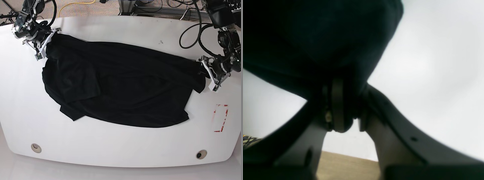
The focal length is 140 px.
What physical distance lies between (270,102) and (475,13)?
0.221 metres

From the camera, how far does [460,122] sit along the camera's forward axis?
172 millimetres

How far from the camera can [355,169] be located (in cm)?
109.1

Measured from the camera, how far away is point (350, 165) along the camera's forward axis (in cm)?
108.1

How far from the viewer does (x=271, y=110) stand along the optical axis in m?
0.142

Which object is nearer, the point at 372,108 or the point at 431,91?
the point at 372,108

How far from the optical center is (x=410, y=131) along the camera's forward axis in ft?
0.213

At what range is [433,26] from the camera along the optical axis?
13.7 centimetres

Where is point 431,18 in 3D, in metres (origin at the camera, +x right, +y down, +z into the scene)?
(0.063, -0.067, 0.135)

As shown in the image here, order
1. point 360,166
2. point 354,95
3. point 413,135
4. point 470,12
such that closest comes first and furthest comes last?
point 413,135 → point 354,95 → point 470,12 → point 360,166

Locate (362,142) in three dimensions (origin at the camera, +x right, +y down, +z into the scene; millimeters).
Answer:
(-2, 63, 165)

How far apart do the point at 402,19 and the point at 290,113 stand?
0.490ft

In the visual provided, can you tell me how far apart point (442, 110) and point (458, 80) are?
0.036 metres

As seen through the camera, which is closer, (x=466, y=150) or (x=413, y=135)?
(x=413, y=135)

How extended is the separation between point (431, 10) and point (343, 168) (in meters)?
1.199

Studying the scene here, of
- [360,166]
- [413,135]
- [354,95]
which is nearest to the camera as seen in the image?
[413,135]

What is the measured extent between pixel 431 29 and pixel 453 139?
0.438ft

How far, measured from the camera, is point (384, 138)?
0.073 m

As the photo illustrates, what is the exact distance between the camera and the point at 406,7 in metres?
0.130

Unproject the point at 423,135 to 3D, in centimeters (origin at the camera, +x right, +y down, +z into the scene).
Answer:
(2.6, 2.0, 6.3)

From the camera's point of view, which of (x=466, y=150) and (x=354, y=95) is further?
(x=466, y=150)

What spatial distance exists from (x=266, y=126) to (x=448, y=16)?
219 mm

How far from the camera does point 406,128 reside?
0.218ft
